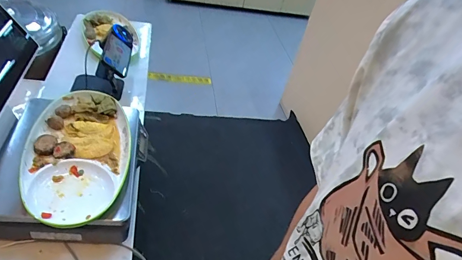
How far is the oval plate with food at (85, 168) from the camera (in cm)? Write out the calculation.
Edges: (75, 90), (75, 227)
Real span ≈ 27.0 cm
Span in pixels = 227 − 90 = 137 px
Focal length ≈ 330 px
Distance = focal length × real span / span in pixels = 330 × 27.0 / 137 = 65.0 cm
